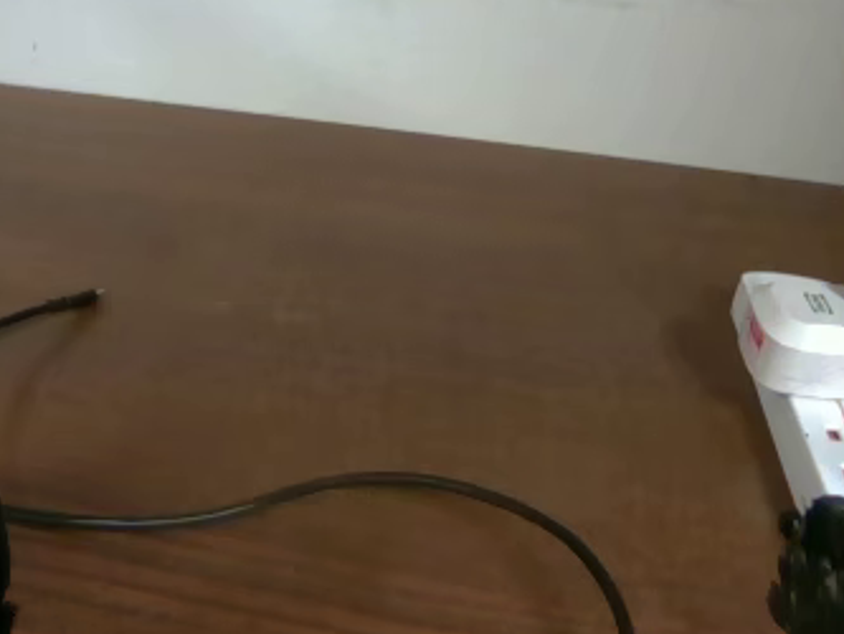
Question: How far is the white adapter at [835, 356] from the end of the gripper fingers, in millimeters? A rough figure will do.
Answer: 299 millimetres

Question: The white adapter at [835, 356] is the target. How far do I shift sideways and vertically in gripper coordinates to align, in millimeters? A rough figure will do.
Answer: right 174 millimetres / down 117 millimetres

